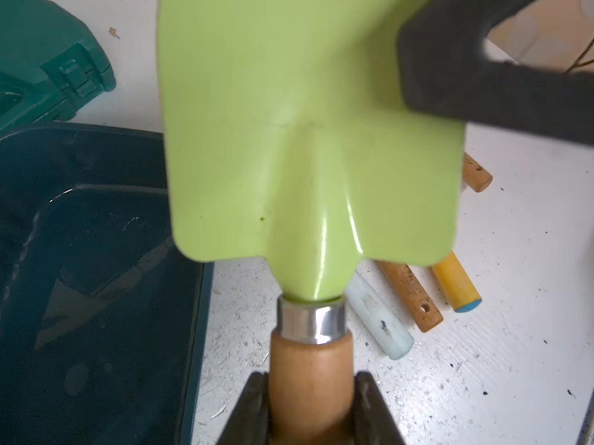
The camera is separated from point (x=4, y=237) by 240 millimetres.
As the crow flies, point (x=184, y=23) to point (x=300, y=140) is 36 millimetres.
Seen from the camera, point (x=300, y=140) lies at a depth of 73 millimetres.
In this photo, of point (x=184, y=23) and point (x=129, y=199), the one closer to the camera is point (x=184, y=23).
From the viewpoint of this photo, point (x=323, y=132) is 72 millimetres away.
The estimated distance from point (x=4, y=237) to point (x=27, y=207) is 27 millimetres.
